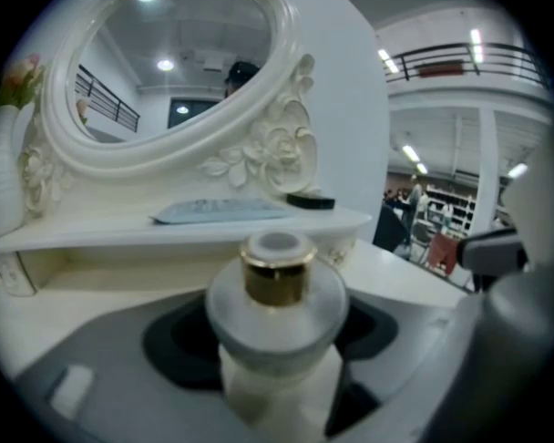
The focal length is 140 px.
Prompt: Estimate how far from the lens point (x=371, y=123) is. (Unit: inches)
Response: 16.3

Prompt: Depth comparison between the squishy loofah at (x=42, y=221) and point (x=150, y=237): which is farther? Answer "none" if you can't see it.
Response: none

